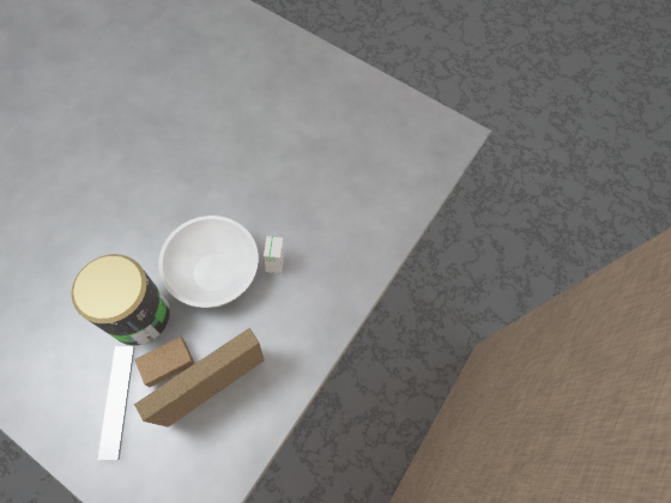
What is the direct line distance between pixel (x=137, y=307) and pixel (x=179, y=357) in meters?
0.093

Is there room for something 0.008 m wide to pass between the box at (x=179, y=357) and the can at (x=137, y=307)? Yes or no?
yes

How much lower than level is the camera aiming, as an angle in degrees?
66

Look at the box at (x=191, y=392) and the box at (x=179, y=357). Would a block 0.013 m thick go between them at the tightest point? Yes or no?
yes

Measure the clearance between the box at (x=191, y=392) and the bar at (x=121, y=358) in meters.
0.038

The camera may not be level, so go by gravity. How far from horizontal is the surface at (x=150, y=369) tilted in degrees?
0

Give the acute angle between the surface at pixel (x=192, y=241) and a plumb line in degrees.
38

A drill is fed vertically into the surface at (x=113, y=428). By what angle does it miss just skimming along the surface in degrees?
90

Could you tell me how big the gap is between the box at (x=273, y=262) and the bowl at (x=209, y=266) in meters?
0.007

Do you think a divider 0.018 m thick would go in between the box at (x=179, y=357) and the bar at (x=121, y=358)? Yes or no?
no

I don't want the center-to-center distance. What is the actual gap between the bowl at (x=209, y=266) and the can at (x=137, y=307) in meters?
0.007

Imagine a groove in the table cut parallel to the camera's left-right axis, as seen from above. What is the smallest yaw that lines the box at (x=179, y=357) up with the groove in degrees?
30

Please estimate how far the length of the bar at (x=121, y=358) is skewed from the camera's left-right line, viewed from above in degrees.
88

